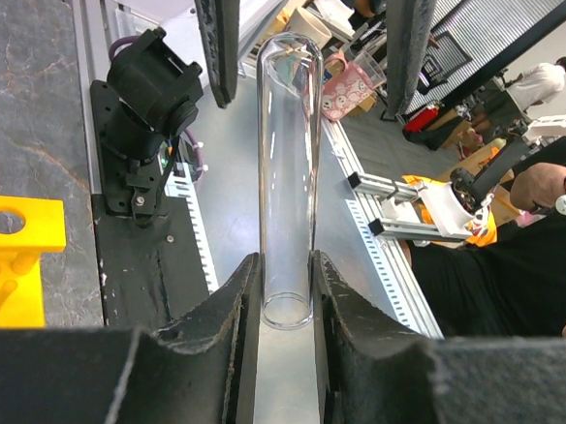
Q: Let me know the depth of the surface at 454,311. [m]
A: 0.936m
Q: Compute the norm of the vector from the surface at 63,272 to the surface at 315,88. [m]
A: 0.326m
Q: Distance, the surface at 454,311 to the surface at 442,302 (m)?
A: 0.038m
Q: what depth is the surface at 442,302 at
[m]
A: 0.933m
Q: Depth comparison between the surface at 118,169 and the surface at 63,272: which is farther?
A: the surface at 118,169
